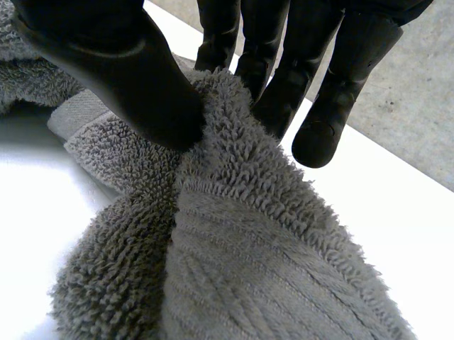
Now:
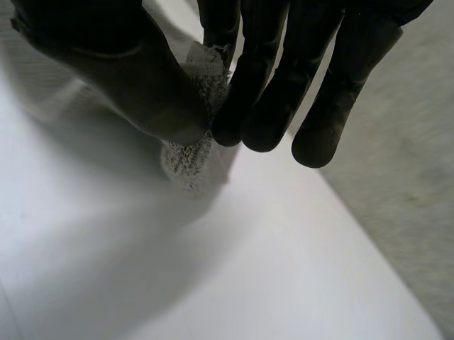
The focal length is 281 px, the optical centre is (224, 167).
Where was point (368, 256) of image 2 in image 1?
out of view
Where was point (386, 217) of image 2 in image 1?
out of view
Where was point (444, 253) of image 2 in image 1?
out of view
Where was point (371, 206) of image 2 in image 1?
out of view
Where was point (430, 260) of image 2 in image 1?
out of view
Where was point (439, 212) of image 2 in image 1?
out of view
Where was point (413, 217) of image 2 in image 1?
out of view
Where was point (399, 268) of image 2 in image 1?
out of view
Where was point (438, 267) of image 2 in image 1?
out of view
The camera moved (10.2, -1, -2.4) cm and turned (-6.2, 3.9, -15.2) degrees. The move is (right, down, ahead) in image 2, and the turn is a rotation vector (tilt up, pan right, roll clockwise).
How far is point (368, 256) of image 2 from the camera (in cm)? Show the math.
Match in image 1: out of view, so can't triangulate
Depth by eye ~ 51.8 cm
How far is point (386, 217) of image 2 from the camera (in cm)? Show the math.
Match in image 1: out of view, so can't triangulate
Depth by eye ~ 53.3 cm
